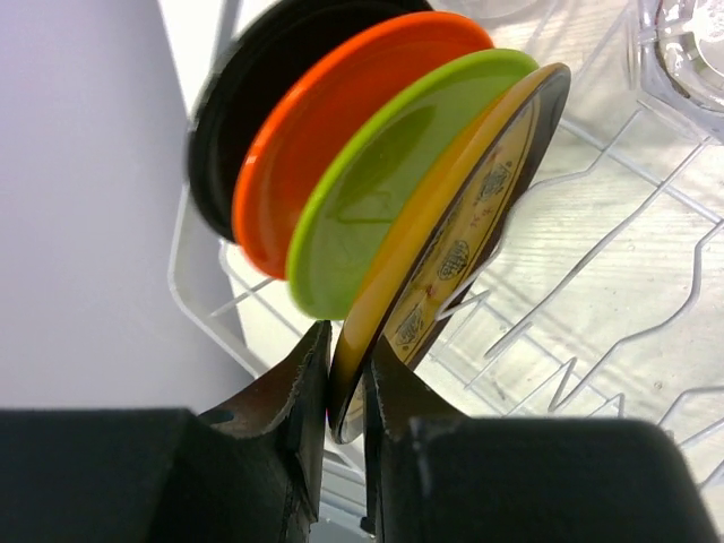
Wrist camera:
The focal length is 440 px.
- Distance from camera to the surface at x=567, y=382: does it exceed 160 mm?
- yes
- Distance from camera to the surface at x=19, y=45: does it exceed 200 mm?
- yes
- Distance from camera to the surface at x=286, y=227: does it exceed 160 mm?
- yes
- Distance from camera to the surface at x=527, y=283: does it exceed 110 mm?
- yes
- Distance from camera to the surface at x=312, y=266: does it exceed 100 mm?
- yes
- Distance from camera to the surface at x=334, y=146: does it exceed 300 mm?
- no
